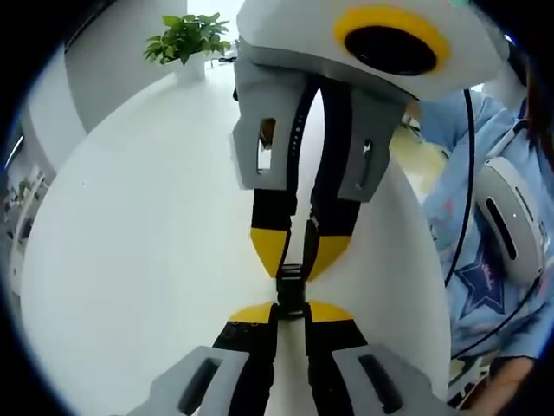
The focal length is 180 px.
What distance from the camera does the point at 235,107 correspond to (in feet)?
0.944

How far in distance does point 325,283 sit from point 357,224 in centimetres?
6.0

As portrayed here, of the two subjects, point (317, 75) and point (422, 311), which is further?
point (422, 311)

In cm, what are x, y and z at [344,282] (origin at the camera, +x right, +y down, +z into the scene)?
(4.4, 4.7, 12.3)

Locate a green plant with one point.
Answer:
(188,39)

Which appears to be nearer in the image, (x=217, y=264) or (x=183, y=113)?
(x=217, y=264)

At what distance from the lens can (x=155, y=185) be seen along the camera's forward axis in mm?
177

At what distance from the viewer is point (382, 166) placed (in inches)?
3.17

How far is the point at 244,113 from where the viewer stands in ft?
0.223

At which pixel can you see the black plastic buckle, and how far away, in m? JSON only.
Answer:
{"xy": [292, 293], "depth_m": 0.117}

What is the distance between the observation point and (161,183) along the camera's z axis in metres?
0.179

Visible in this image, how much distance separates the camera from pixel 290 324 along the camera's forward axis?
10.8 cm

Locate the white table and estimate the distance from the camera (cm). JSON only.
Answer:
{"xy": [130, 260], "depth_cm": 12.5}

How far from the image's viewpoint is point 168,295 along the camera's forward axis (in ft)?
0.370

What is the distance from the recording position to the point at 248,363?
5.0 centimetres

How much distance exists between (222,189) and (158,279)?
0.341 ft

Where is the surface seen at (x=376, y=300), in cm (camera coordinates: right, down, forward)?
(6.9, 6.1, 11.5)

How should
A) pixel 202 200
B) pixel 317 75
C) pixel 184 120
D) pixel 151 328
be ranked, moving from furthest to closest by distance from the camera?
pixel 184 120 → pixel 202 200 → pixel 151 328 → pixel 317 75

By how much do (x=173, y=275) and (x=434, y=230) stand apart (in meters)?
0.331

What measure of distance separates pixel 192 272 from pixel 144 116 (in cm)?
49.4
